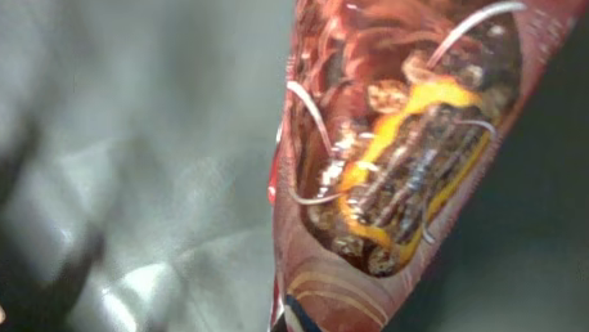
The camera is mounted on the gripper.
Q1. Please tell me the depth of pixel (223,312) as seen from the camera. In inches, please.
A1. About 4.8 inches.

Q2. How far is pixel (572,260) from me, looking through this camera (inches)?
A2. Looks like 4.0 inches.

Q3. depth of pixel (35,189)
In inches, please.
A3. That's 4.7 inches.

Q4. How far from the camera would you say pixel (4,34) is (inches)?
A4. Its depth is about 4.3 inches.

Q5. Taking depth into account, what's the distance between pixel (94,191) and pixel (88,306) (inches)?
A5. Roughly 1.4 inches in a straight line.

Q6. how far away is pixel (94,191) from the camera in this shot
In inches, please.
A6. 4.6 inches or so.

